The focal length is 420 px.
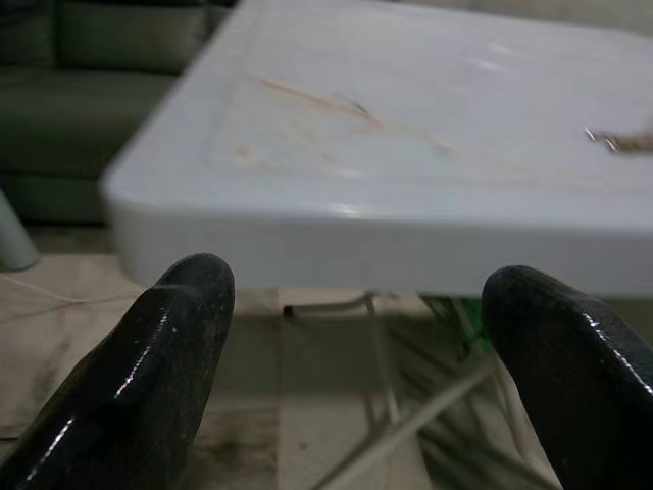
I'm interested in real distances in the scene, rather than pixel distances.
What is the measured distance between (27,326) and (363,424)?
0.762 meters

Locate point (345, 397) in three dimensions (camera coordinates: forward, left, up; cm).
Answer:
(88.5, -3.2, -32.2)

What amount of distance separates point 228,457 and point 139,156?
2.453 ft

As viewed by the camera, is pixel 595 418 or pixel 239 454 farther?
pixel 239 454

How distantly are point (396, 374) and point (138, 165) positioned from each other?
2.718 ft

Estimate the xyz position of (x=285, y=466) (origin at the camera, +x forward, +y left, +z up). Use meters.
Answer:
(0.789, 0.086, -0.418)

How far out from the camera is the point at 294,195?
18.6 cm

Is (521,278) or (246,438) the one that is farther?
(246,438)

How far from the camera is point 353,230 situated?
0.190 metres

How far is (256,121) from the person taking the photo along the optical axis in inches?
9.82

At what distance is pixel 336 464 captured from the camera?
793 mm

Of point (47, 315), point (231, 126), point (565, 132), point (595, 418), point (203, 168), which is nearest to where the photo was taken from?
point (595, 418)

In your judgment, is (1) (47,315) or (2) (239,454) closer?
(2) (239,454)

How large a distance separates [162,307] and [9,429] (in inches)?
37.69

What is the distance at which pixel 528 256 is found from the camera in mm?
203

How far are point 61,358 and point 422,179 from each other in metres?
0.932

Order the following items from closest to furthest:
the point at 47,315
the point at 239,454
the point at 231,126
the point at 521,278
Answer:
the point at 521,278
the point at 231,126
the point at 239,454
the point at 47,315

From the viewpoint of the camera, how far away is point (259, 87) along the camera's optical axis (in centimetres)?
30.3

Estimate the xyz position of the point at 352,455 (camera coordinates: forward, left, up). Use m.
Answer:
(0.805, -0.043, -0.407)

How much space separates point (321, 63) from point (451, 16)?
516 millimetres

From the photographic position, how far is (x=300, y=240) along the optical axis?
191mm

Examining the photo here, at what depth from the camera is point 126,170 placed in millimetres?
189

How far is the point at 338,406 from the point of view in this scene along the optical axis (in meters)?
0.870
